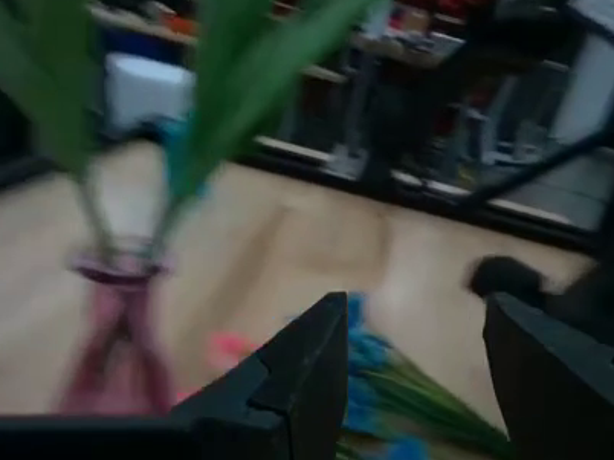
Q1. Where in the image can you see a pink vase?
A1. column 113, row 320

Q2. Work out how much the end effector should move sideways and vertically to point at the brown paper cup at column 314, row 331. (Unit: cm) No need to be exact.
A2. no brown paper cup visible

